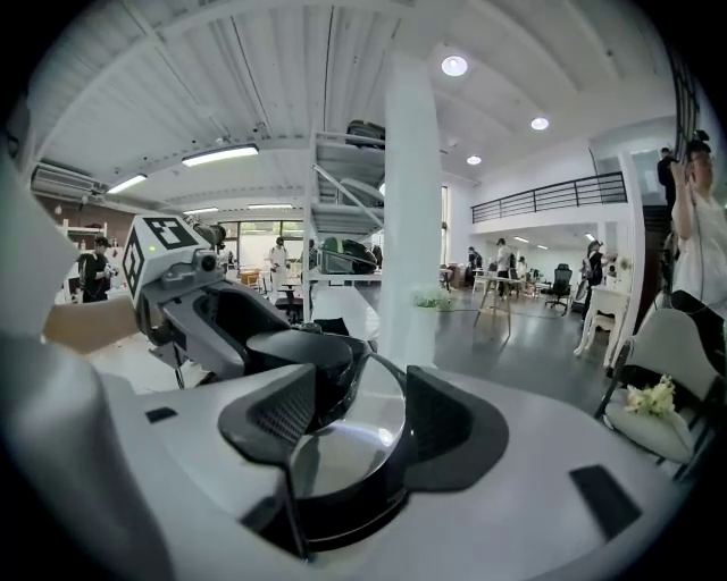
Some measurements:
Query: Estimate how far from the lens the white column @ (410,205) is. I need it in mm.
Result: 769
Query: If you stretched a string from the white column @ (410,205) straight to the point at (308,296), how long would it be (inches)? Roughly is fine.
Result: 29
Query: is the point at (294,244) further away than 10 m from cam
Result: No.
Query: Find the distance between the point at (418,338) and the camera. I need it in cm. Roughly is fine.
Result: 50
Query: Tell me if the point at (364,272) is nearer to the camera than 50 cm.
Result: No.
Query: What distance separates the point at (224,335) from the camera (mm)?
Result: 112
